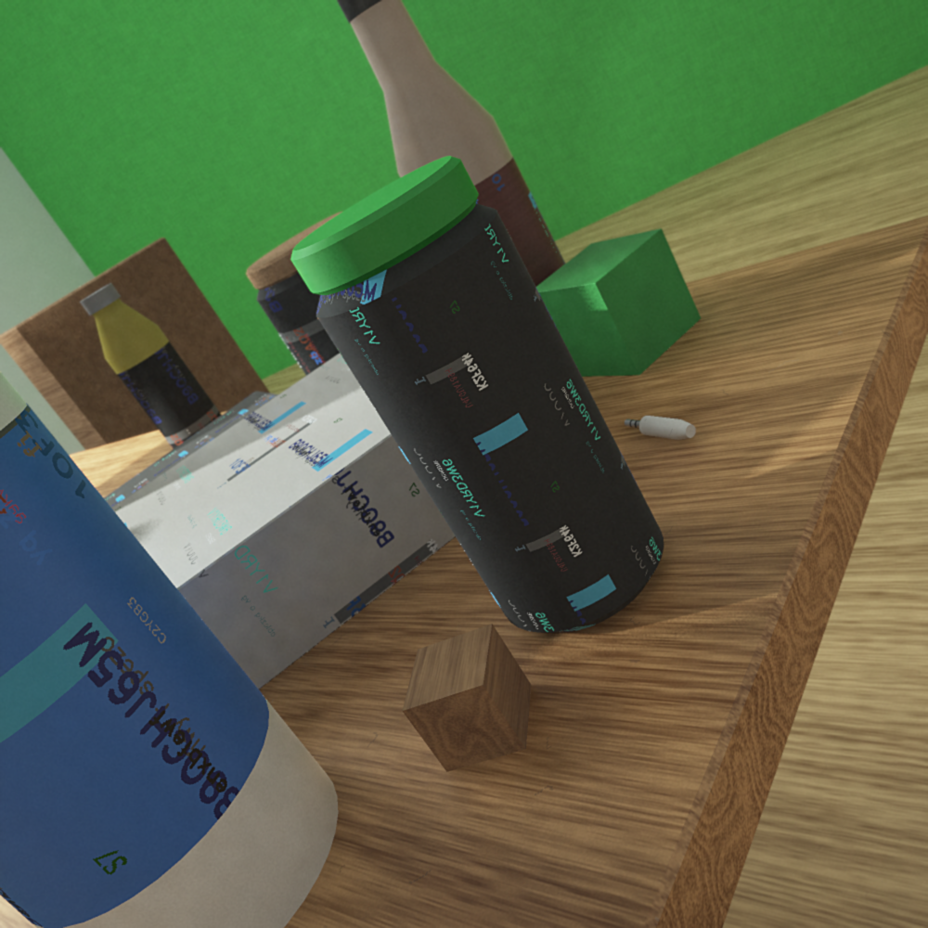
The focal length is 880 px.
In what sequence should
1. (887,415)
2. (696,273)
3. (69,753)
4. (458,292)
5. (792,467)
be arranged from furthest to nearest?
(696,273)
(887,415)
(792,467)
(458,292)
(69,753)

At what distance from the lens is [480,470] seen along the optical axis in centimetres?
26.5

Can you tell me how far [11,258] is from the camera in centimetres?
405.6

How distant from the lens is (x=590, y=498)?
0.28 meters

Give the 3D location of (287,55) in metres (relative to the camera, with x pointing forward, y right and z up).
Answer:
(3.726, -0.750, 1.733)

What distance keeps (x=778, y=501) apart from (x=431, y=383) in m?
0.13

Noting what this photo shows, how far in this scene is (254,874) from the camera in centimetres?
24.6

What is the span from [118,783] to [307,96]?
3989 mm

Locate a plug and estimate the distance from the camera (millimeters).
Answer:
(663, 427), 373 millimeters

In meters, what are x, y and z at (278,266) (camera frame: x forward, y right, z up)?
(0.568, -0.120, 0.127)

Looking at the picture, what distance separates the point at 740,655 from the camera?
0.823 ft

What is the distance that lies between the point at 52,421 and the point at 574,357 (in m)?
3.97

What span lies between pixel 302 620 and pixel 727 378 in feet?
0.71

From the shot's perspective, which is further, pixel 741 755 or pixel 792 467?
pixel 792 467

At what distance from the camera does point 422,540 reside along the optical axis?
15.48 inches

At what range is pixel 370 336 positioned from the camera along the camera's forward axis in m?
0.25

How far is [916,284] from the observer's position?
0.40 metres

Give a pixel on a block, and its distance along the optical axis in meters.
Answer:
(620,303), 0.437 meters

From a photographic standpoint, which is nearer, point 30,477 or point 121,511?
point 30,477
